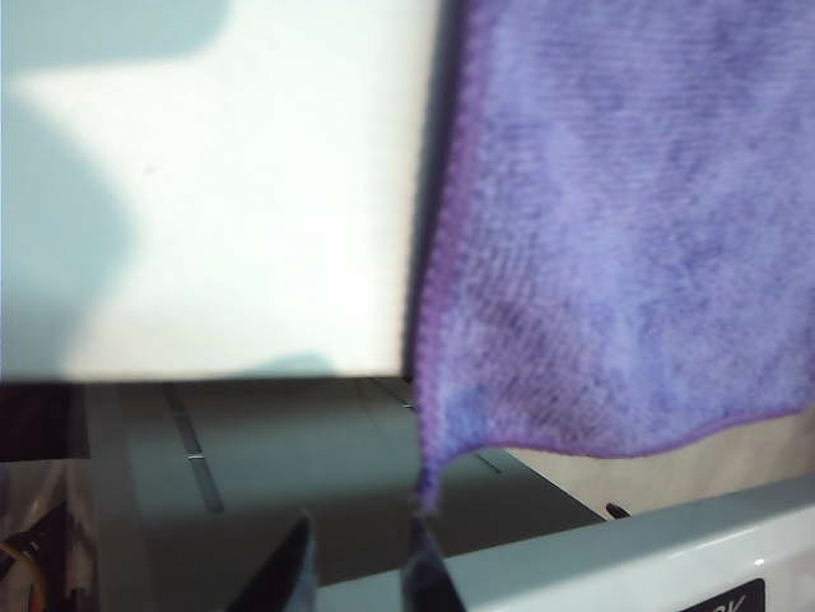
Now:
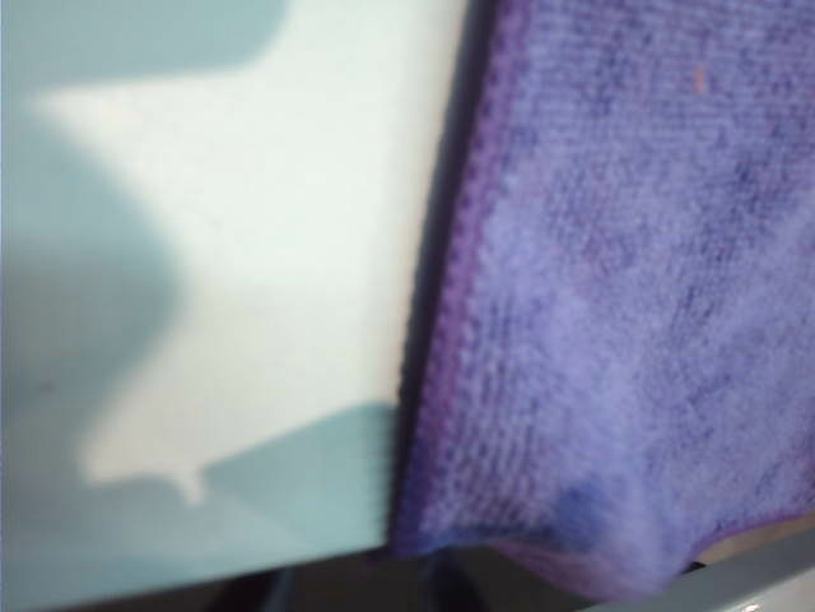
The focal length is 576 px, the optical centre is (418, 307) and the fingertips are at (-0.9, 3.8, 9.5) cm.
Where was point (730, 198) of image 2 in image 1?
[710, 56]
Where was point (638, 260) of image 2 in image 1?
[627, 104]
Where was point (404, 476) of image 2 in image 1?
[424, 283]
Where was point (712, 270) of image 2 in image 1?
[697, 127]
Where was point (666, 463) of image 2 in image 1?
[665, 327]
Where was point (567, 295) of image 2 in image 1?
[563, 128]
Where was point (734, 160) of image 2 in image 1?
[712, 18]
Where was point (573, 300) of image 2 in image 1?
[569, 134]
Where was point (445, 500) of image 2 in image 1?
[458, 305]
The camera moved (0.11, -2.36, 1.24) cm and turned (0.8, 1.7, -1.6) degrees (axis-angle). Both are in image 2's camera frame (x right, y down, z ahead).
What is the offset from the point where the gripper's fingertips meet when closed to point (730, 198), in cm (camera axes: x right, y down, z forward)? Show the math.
In image 1: (710, 56)
Lens distortion: small
With the camera's turn undone = (710, 56) rotated by (-0.8, -1.7, 1.6) degrees = (694, 77)
Parallax in y = 77 - 198 = -121 px
Pixels from centre = 77 - 307 = -230 px
Depth = (focal length * move down - pixels from centre * move ahead) / parallax = (576 * (-2.36) - (-230) * 1.24) / (-121) = (-1359.36 - (-285.2)) / (-121) = -1074.16 / (-121) = 8.9 cm
Right of the camera = (x - centre x) * depth / focal length = (730 - 418) * 8.9 / 576 = 4.8 cm
Down from the camera = (y - centre y) * depth / focal length = (198 - 307) * 8.9 / 576 = -1.7 cm
Offset = (right, down, depth) - fingertips = (4.8, -1.7, 8.9) - (-0.9, 3.8, 9.5) = (5.7, -5.5, -0.6) cm
Would the fingertips close on that exact spot? no
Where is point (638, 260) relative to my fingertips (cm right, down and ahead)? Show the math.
In image 1: (627, 104)
Lens distortion: small
With the camera's turn undone = (627, 104) rotated by (-0.8, -1.7, 1.6) degrees = (612, 121)
Parallax in y = 121 - 260 = -139 px
Pixels from centre = 121 - 307 = -186 px
Depth = (focal length * move down - pixels from centre * move ahead) / parallax = (576 * (-2.36) - (-186) * 1.24) / (-139) = (-1359.36 - (-230.64)) / (-139) = -1128.72 / (-139) = 8.1 cm
Right of the camera = (x - centre x) * depth / focal length = (638 - 418) * 8.1 / 576 = 3.1 cm
Down from the camera = (y - centre y) * depth / focal length = (260 - 307) * 8.1 / 576 = -0.7 cm
Offset = (right, down, depth) - fingertips = (3.1, -0.7, 8.1) - (-0.9, 3.8, 9.5) = (4.0, -4.5, -1.4) cm
Would the fingertips close on that exact spot? no
